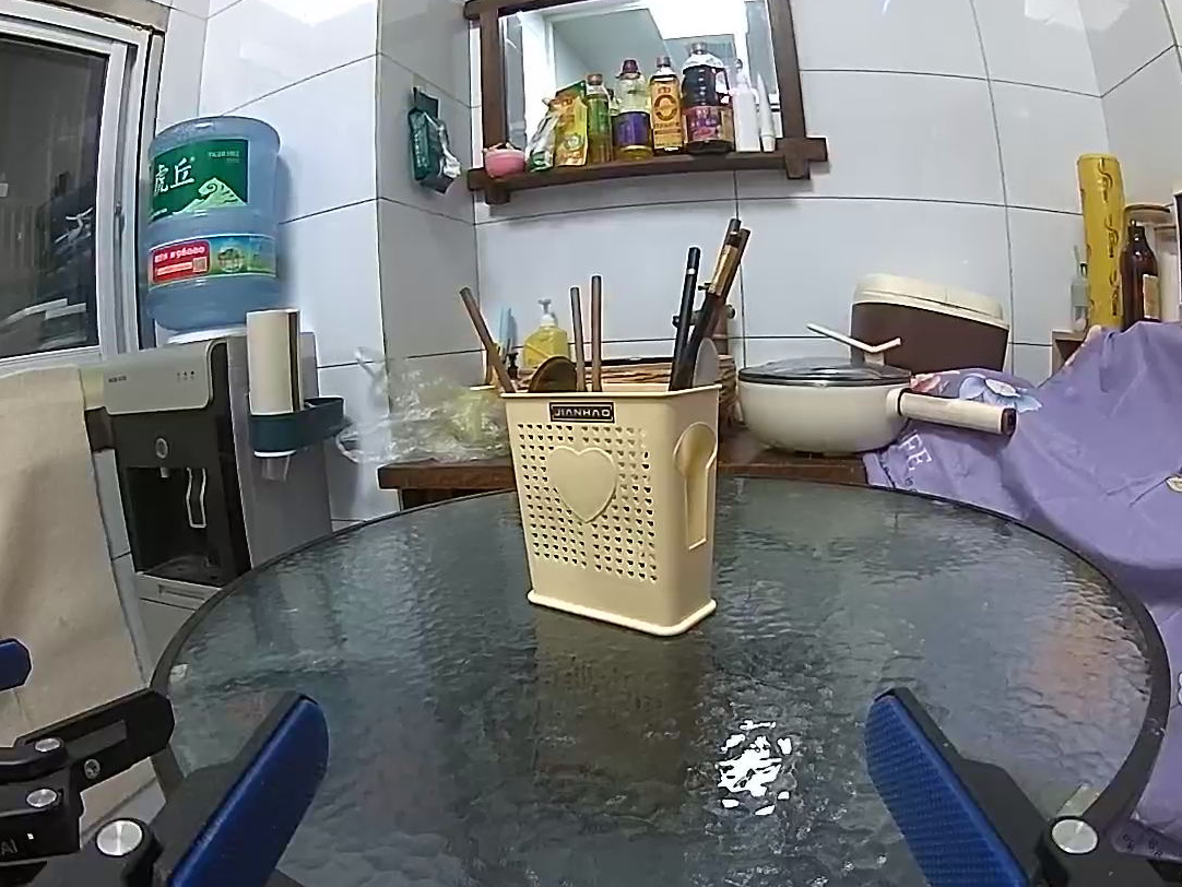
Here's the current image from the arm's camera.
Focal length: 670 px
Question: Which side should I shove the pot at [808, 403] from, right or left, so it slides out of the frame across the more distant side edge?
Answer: right

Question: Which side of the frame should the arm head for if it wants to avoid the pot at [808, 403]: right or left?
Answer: left

